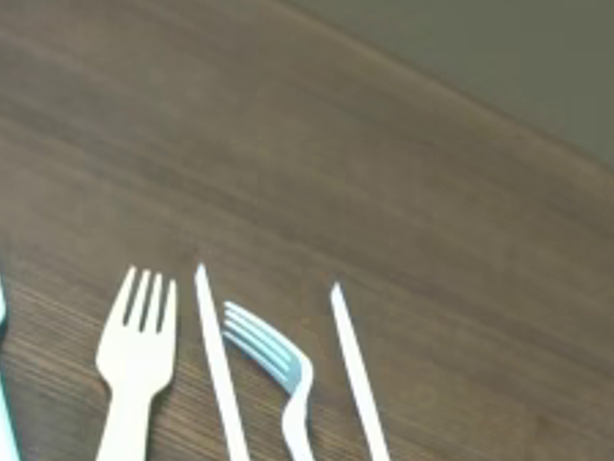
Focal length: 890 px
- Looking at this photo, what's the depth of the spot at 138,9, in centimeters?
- Roughly 52.4 cm from the viewpoint.
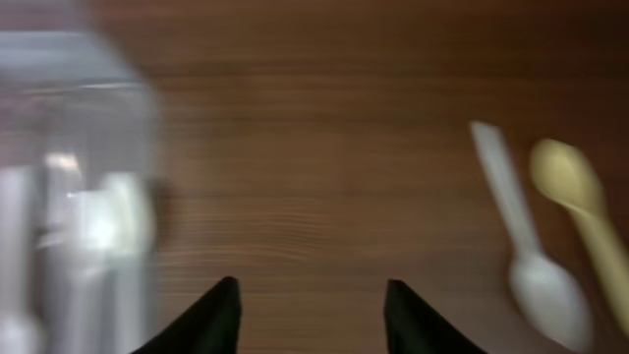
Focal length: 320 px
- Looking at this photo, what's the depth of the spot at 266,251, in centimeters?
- Roughly 24.1 cm from the viewpoint.
